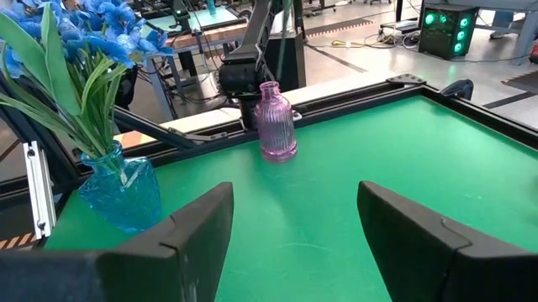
my fingertips and the blue vase at 126,192: how far apart (m)? A rough figure will do. Tell me briefly. From the fingertips, the distance to the blue vase at 126,192 comes to 0.29 meters.
